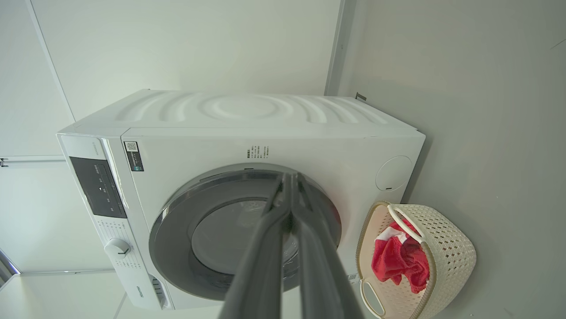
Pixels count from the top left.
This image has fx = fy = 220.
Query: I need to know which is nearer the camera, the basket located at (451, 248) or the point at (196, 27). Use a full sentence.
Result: Between the basket located at (451, 248) and the point at (196, 27), the one more in the foreground is the basket located at (451, 248).
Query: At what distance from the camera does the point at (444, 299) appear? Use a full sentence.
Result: From where the picture was taken, the point at (444, 299) is about 38.4 cm away.
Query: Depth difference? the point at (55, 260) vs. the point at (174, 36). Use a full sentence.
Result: The extra depth of the point at (55, 260) over the point at (174, 36) is 31.5 cm.
